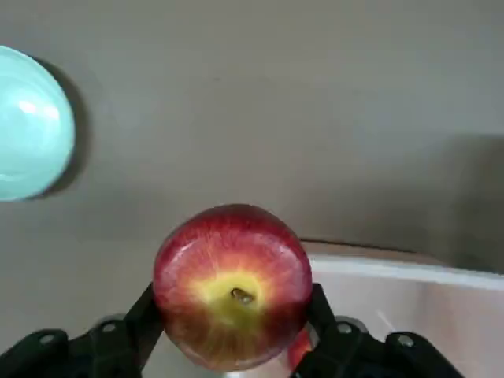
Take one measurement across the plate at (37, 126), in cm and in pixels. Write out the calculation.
Actual span: about 17.1 cm
Edge pixels: (37, 63), (37, 194)
Span in pixels = 194 - 63 = 131 px
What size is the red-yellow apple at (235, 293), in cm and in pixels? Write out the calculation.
Actual span: about 6.6 cm
Edge pixels: (208, 209), (258, 363)
Span in pixels = sqrt((258 - 208)^2 + (363 - 209)^2) = 162 px
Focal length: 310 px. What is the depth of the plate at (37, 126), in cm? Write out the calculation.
Depth = focal length * actual span / span in pixels = 310 * 17.1 / 131 = 40.5 cm
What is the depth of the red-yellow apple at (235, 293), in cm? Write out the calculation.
Depth = focal length * actual span / span in pixels = 310 * 6.6 / 162 = 12.6 cm
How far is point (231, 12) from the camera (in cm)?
40.4
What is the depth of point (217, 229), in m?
0.12
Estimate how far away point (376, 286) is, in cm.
46.0
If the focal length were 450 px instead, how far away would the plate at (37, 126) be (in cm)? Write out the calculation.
Depth = focal length * actual span / span in pixels = 450 * 17.1 / 131 = 58.7 cm
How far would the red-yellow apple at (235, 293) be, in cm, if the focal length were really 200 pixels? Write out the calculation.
Depth = focal length * actual span / span in pixels = 200 * 6.6 / 162 = 8.1 cm
